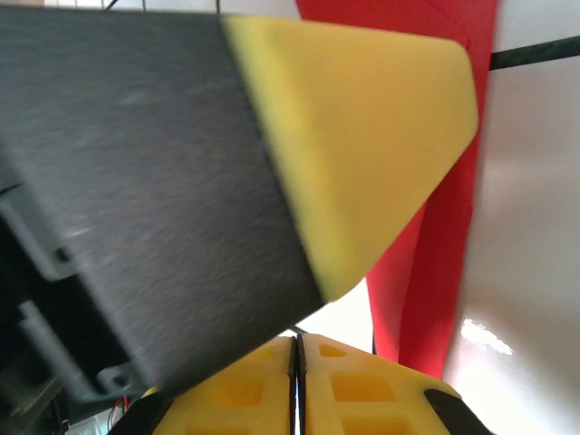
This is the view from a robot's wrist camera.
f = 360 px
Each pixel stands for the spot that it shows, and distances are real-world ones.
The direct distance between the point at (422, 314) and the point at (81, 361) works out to 9.3 cm.
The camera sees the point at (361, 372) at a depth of 6.9 cm.
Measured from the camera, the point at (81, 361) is 6.3 cm away.
